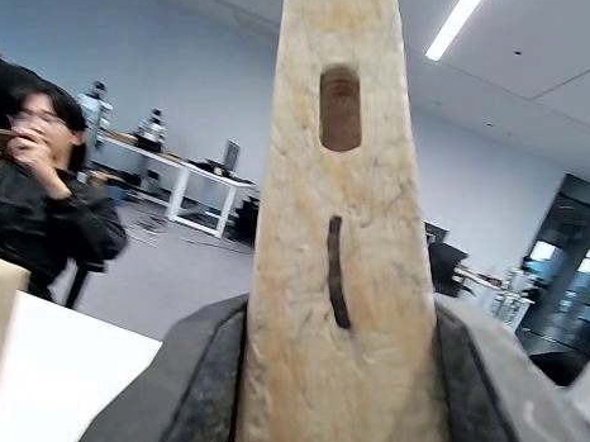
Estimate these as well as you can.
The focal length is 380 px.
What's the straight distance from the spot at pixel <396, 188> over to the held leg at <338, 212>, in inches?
~0.6 in
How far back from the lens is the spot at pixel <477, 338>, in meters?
~0.065 m
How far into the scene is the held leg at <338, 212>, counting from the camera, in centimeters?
~8.9 cm
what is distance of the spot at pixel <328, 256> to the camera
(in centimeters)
~8.4 cm
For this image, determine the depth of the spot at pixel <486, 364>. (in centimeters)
~5.9 cm
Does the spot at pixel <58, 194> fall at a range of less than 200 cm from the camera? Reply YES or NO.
YES
